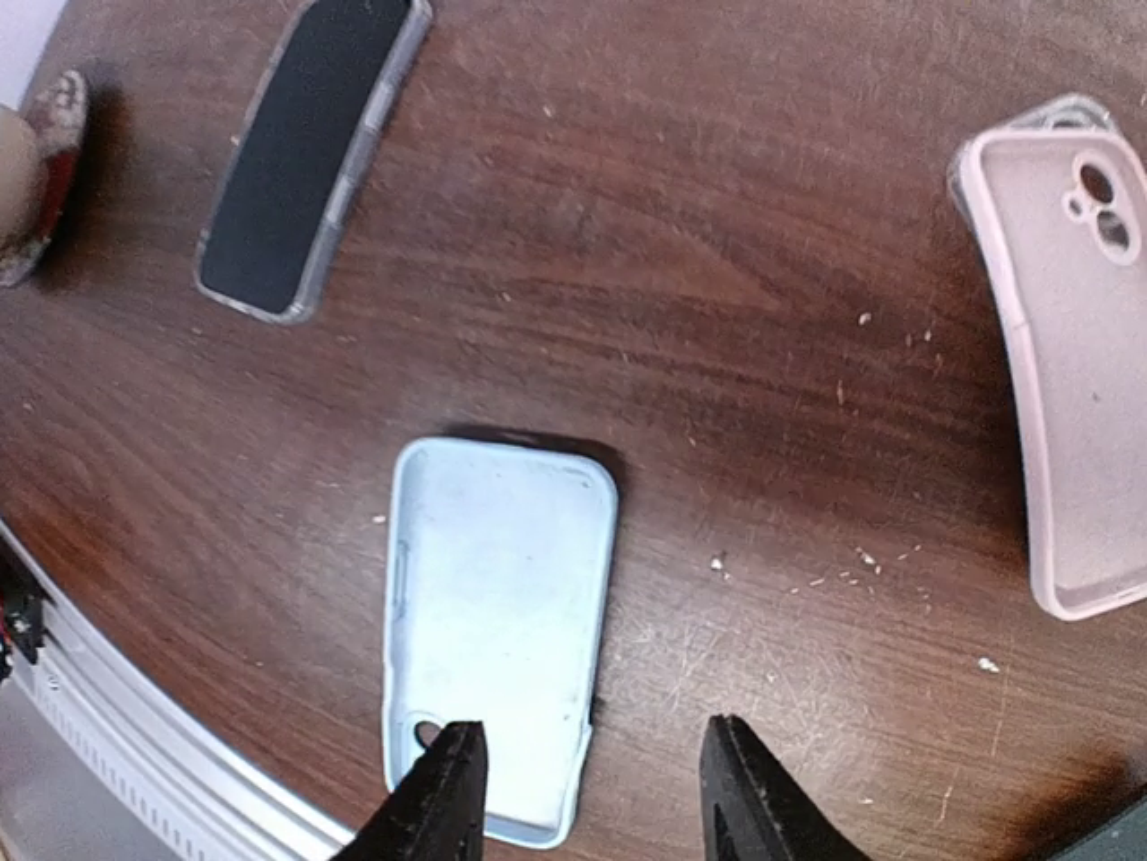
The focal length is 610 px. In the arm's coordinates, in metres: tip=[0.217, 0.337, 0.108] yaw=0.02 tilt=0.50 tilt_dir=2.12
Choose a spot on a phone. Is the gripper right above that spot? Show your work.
Phone: pixel (332, 79)
Going straight down, the gripper lands at: (674, 598)
Gap right in the picture ≈ -0.131 m
Gap up in the picture ≈ 0.203 m
Picture right, in the arm's axes = (cos(yaw), sin(yaw)) = (cos(0.02), sin(0.02)) = (1.000, 0.020)
Picture up, in the arm's axes = (-sin(yaw), cos(yaw)) = (-0.020, 1.000)
Move = gap right * picture right + gap up * picture up = -0.131 * (1.000, 0.020) + 0.203 * (-0.020, 1.000) = (-0.135, 0.200) m
New position = tip + move = (0.217, 0.337) + (-0.135, 0.200) = (0.082, 0.537) m
Distance to move = sqrt((-0.135)^2 + 0.200^2) = 0.241 m
Lined up (within 0.02 m)? 0.241 >= 0.02, so no
